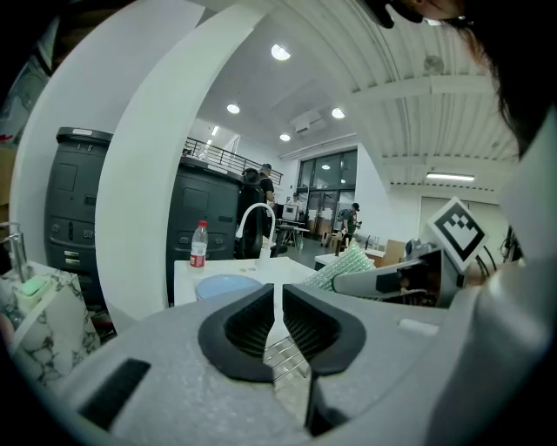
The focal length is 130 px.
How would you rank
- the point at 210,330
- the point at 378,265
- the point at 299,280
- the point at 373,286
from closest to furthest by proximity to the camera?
the point at 210,330 < the point at 373,286 < the point at 299,280 < the point at 378,265

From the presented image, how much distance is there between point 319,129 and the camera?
5.208 meters

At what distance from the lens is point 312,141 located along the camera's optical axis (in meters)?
5.927

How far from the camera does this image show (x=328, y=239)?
485.0 centimetres

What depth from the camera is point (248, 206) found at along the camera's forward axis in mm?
1186

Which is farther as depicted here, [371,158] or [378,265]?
[371,158]

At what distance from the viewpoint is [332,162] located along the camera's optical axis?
591.8 cm

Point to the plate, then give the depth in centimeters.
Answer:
(228, 286), 49.3 centimeters

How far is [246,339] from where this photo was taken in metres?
0.067

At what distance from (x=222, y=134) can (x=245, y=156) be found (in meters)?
1.580

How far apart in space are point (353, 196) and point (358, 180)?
0.742 metres

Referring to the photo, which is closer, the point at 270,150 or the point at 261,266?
the point at 261,266

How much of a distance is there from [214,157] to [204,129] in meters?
1.409

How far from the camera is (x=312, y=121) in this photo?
15.619 ft

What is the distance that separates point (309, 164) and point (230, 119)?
15.143 feet

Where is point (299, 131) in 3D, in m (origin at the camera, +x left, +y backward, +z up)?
(-0.973, -5.344, 4.089)

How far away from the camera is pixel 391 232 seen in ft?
11.596

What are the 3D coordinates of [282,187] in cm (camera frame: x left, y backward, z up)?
(-22.1, -761.0, 195.1)
